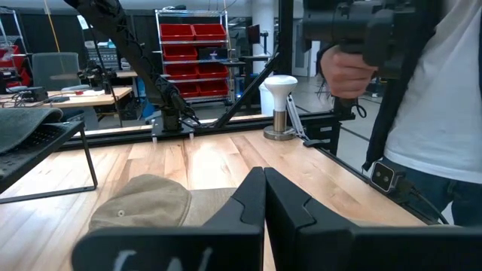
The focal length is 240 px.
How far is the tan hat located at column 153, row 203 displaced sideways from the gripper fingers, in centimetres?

Left 12.9 centimeters

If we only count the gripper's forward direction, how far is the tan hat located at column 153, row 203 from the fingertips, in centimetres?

Approx. 17.3 centimeters

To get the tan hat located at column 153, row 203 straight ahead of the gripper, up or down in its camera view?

Down

